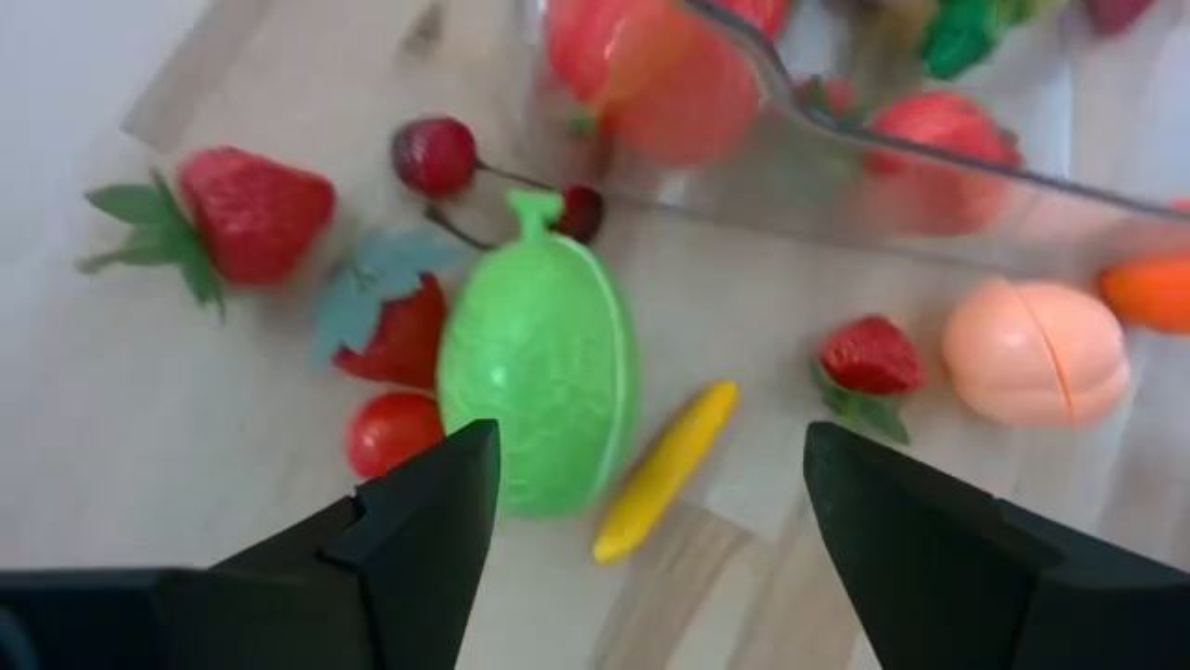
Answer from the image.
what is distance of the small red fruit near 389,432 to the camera 14.5 cm
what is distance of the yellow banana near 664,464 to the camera 18.0 cm
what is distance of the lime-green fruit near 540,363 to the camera 13.6 cm
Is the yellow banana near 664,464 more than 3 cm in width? No
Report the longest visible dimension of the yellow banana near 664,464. 6.7 cm
